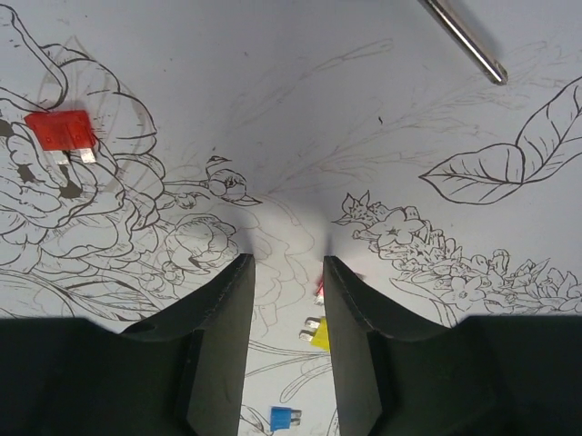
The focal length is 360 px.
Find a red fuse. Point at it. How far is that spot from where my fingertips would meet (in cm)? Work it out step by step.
Where the fingertips would meet: at (276, 262), depth: about 15.0 cm
Red fuse: at (61, 132), depth: about 11.9 cm
Forward = object depth - fingertip depth = 11.9 - 15.0 = -3.1 cm
Right of the fingertips: about -7.1 cm
Down from the fingertips: about -4.7 cm
Total distance = sqrt(forward^2 + right^2 + down^2) = sqrt((-3.1)^2 + (-7.1)^2 + (-4.7)^2) = 9.1 cm
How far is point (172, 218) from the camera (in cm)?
14.2
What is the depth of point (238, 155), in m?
0.129
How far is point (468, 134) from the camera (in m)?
0.127
